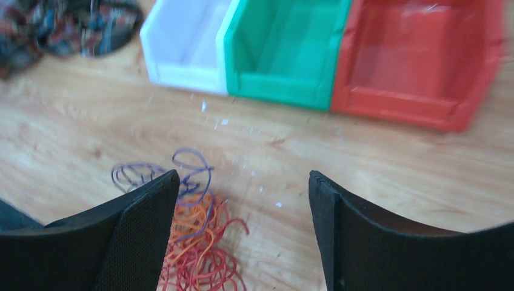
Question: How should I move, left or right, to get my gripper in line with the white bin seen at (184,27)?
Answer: Left.

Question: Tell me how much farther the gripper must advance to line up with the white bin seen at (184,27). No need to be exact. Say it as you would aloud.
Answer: Thirty centimetres.

